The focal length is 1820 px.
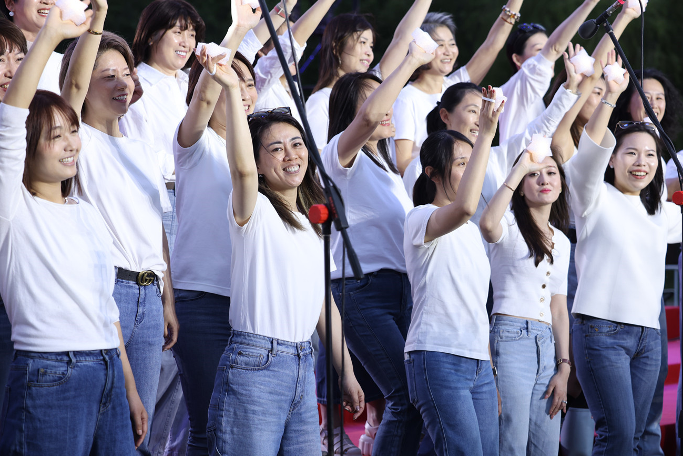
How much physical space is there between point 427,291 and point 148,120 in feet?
5.21

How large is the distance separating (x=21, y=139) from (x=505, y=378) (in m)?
2.55

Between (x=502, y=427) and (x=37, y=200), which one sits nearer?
(x=37, y=200)

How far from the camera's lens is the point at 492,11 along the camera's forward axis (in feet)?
96.7

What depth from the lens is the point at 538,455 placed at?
6721mm

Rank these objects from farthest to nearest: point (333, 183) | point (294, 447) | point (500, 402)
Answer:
1. point (500, 402)
2. point (294, 447)
3. point (333, 183)

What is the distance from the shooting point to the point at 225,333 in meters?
5.72

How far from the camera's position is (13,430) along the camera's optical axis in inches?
175

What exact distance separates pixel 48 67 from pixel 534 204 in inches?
75.4

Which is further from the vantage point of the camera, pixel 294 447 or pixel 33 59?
pixel 294 447

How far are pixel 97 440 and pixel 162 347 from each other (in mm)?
1003

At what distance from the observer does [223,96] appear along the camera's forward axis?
6.09 metres

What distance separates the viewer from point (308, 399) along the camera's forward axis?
531 cm

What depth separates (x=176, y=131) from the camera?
19.3 feet

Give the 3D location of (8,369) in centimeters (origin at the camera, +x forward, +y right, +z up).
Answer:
(519, -95, -40)

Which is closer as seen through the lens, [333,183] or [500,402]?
[333,183]

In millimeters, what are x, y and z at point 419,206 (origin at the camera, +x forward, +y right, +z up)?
(6337, 272, 76)

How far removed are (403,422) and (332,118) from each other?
1.45 metres

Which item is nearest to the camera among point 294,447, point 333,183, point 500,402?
point 333,183

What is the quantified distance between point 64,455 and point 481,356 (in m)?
1.92

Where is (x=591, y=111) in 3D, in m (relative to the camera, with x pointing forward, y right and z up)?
(8.69, 1.19, 0.55)

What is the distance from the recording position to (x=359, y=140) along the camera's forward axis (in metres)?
6.39

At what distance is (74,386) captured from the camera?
451cm
